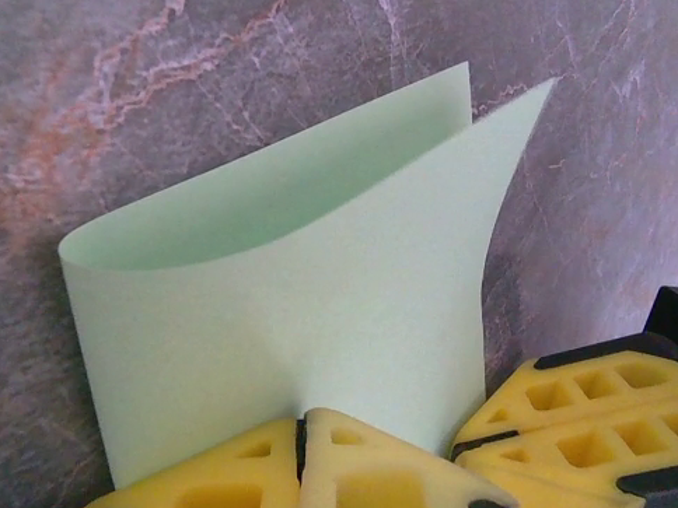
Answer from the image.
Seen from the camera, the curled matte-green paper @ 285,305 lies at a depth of 86 millimeters.
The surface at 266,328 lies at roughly 83 millimeters from the camera.
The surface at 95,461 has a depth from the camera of 67 millimeters.
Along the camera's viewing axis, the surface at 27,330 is 58 millimeters out.
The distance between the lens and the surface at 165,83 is 64 millimeters.
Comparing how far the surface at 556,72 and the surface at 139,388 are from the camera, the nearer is the surface at 139,388.
